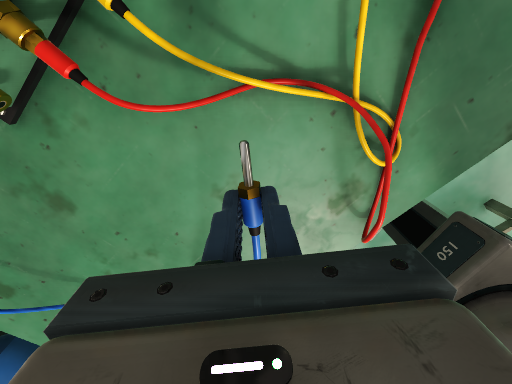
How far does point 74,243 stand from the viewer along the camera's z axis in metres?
0.33

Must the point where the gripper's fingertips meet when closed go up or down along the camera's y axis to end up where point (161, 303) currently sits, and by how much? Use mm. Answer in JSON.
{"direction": "down", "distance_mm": 26}

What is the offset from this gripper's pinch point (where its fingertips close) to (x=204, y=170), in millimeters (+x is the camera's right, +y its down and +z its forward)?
(-62, -33, 125)

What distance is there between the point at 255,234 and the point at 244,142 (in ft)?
0.22

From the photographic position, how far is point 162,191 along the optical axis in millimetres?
300

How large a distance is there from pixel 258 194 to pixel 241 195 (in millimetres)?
11

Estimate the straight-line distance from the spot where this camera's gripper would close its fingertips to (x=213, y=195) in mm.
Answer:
151

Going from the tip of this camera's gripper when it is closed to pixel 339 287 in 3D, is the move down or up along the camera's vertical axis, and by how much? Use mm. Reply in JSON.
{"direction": "down", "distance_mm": 21}

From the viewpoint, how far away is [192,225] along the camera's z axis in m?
0.33

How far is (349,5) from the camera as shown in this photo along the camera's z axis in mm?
219

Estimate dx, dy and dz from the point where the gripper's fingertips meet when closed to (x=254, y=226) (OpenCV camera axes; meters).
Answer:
(0.002, 0.018, -0.006)

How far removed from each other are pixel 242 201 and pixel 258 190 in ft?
0.04

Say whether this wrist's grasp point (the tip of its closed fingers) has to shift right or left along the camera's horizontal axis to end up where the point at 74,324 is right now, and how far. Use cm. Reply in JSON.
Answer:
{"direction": "left", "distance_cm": 4.6}

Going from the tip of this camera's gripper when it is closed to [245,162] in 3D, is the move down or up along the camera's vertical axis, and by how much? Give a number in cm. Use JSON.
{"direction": "up", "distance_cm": 2.4}

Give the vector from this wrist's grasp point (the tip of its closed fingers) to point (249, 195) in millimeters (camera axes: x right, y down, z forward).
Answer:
(-1, -4, -18)

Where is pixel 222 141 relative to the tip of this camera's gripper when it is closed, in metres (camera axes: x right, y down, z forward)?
(-0.037, -0.067, 0.109)

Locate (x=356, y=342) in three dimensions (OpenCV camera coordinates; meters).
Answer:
(0.022, 0.033, 0.049)

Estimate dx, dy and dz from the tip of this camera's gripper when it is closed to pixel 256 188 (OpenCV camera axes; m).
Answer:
(0.004, -0.008, -0.018)

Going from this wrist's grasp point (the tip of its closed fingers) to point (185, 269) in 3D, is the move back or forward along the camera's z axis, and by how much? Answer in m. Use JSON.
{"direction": "back", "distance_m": 0.088}

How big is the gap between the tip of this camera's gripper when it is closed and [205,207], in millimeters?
164
